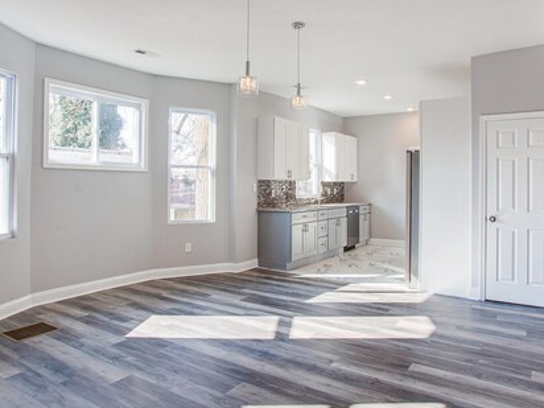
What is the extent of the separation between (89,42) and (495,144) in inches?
176

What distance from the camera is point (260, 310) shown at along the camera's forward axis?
14.0ft

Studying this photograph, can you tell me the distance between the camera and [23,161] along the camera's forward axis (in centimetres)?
415

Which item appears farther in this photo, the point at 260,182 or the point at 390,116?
the point at 390,116

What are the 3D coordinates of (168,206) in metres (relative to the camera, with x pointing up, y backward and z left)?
(-0.03, -5.66, 1.41)

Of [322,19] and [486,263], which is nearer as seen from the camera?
[322,19]

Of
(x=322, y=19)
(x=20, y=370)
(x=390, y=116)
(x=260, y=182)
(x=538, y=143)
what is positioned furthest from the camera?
(x=390, y=116)

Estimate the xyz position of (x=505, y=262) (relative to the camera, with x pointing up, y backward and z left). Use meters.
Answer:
(-0.62, -4.52, -2.51)

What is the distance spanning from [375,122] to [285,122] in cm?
303

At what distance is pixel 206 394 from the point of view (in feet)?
8.64

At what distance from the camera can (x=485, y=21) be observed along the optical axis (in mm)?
3603

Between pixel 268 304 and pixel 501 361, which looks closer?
pixel 501 361

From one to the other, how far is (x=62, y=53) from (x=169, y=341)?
333cm

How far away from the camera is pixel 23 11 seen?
3472 mm

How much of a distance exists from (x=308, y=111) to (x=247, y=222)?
2668 mm

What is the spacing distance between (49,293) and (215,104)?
3.18 m

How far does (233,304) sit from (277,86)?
3.31 m

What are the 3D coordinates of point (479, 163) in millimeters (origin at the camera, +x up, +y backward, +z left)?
(460, -4585, -2299)

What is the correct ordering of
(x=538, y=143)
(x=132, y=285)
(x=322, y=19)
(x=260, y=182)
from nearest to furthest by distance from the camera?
(x=322, y=19) → (x=538, y=143) → (x=132, y=285) → (x=260, y=182)

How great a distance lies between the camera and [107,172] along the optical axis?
5.00 meters

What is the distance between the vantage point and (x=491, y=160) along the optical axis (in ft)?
14.8

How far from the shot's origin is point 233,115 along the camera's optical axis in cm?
600

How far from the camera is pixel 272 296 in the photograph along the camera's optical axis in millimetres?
4831
